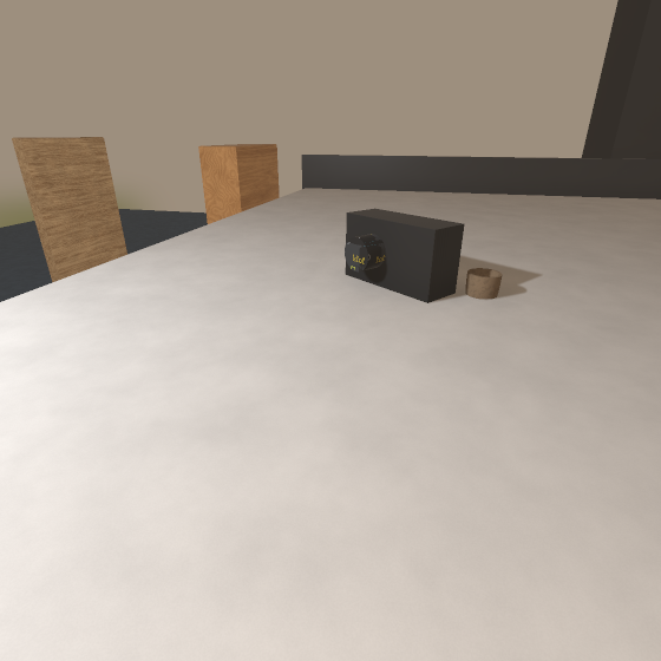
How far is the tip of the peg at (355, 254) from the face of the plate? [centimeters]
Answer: Roughly 3 cm
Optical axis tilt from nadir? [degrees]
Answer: Roughly 65 deg
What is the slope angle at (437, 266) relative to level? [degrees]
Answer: Roughly 90 deg
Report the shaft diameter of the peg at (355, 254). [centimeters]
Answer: Roughly 4 cm
